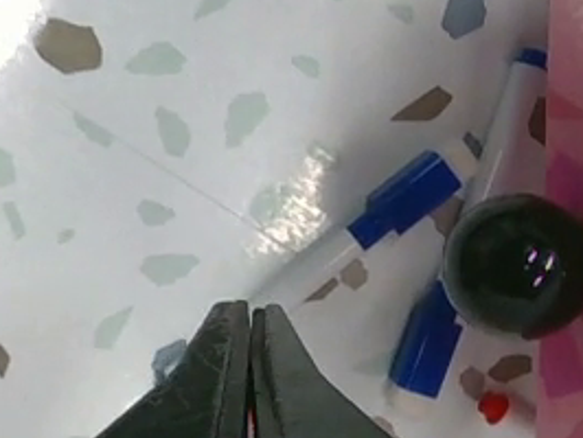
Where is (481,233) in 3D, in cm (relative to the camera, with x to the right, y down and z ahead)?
(3.7, 0.3, 17.1)

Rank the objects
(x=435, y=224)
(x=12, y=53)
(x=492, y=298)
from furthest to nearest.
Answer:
(x=435, y=224) → (x=12, y=53) → (x=492, y=298)

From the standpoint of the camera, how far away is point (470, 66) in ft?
0.828

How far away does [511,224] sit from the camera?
0.556 feet

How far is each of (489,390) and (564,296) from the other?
0.102 m

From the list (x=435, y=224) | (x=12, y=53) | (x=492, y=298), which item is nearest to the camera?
(x=492, y=298)

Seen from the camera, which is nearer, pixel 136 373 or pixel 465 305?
pixel 465 305

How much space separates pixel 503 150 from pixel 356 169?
0.140 feet

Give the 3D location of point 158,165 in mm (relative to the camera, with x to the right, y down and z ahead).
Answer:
(-38, -15, 243)

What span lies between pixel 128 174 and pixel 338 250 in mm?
63

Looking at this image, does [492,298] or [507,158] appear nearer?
[492,298]

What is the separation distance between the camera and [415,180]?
0.798 feet

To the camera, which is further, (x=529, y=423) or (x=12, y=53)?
(x=529, y=423)

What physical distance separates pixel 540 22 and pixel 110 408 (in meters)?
0.168

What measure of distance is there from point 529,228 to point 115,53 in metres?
0.127

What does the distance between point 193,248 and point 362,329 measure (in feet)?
0.183

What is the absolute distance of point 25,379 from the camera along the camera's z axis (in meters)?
0.245

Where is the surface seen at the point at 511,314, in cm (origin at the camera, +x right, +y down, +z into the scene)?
(4.4, 1.9, 17.3)

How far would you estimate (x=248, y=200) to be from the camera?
0.248m

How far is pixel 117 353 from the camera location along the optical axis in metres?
0.248

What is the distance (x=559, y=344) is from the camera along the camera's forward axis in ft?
0.610

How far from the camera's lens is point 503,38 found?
253 millimetres

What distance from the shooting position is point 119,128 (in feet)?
0.789
